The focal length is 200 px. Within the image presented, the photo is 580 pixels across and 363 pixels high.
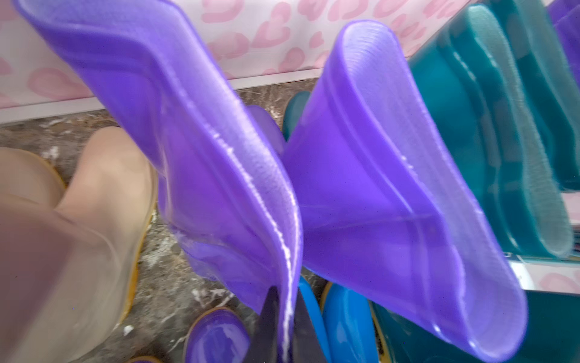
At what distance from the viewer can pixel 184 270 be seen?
289mm

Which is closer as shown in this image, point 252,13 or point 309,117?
point 309,117

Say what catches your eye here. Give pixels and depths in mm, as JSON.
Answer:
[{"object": "purple boot", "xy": [188, 126], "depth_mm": 76}]

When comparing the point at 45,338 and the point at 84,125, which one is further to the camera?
the point at 84,125

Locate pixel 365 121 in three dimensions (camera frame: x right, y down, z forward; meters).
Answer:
(0.039, -0.026, 0.095)

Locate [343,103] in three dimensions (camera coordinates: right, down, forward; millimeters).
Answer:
(30, -36, 99)

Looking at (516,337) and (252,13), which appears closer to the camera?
(516,337)

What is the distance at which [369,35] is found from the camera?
0.341 ft

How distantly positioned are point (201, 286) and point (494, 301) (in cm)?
30.6

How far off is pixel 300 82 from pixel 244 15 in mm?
167

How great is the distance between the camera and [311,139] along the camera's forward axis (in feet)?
0.411

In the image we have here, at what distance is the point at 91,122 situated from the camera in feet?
0.980

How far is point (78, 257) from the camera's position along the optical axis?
0.500 feet

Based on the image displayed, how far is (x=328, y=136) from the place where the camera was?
0.113m

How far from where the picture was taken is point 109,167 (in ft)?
0.802

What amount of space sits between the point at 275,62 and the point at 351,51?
34.8 centimetres

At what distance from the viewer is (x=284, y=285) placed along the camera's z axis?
0.067 metres

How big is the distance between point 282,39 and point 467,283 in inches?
15.54
